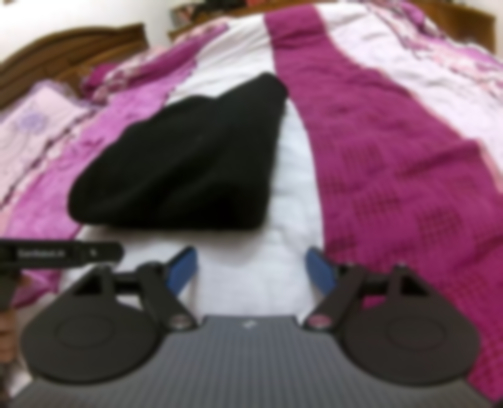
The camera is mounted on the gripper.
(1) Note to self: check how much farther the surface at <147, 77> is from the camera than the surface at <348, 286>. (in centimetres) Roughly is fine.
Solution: 80
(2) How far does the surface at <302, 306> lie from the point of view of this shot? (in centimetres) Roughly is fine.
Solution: 13
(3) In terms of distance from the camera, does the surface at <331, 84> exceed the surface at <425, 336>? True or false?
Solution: True.
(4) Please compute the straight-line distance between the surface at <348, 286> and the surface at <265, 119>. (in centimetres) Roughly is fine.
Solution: 17
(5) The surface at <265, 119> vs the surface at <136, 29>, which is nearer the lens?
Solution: surface at <265, 119>
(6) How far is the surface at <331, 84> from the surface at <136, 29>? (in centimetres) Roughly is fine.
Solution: 214
